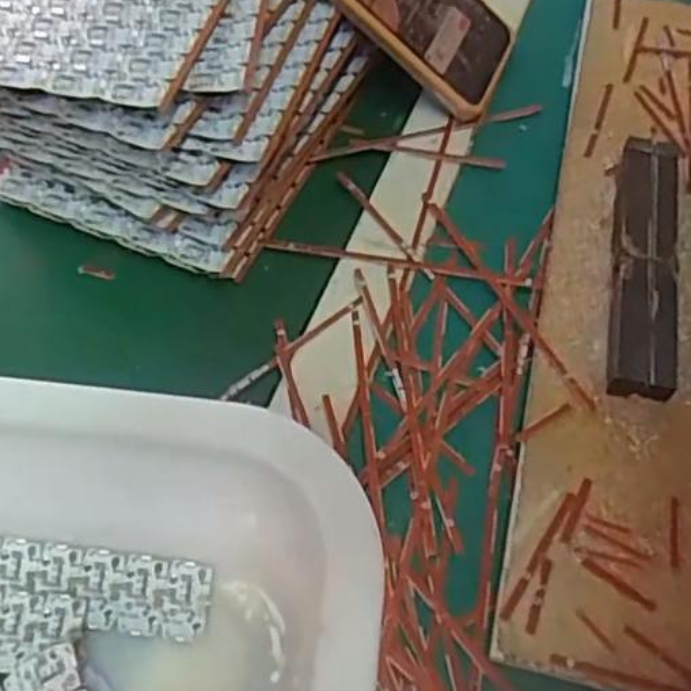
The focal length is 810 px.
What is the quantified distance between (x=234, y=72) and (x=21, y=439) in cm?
19.3

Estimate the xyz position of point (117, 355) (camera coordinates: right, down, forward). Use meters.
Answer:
(-0.118, 0.005, 0.412)

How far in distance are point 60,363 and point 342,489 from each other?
0.21 metres

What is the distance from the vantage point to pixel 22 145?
0.42m

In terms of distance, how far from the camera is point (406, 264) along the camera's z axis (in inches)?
16.13

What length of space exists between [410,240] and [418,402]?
0.322 ft

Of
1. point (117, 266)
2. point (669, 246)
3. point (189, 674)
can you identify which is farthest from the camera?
point (117, 266)

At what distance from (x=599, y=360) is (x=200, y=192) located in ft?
0.66

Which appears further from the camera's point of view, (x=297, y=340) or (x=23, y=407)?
(x=297, y=340)

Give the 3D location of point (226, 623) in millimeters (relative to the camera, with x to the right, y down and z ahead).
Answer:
(-47, 109, 320)

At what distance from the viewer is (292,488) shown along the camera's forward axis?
256 mm

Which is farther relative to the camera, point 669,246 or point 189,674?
point 669,246

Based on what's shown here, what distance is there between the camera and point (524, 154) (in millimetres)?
447

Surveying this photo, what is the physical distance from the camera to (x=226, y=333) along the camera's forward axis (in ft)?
1.36

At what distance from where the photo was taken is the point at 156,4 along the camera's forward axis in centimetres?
38.4

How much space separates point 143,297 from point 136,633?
0.17 meters

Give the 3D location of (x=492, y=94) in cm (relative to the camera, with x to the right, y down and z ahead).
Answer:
(8.4, -14.4, 46.0)

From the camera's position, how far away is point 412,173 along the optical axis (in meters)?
0.45

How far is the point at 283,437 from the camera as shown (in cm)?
26.2

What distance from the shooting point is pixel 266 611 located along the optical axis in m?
0.32

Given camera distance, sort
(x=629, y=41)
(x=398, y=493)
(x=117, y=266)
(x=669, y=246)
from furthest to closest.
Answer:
(x=629, y=41) → (x=117, y=266) → (x=669, y=246) → (x=398, y=493)

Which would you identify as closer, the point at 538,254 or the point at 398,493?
the point at 398,493

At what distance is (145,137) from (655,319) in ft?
0.80
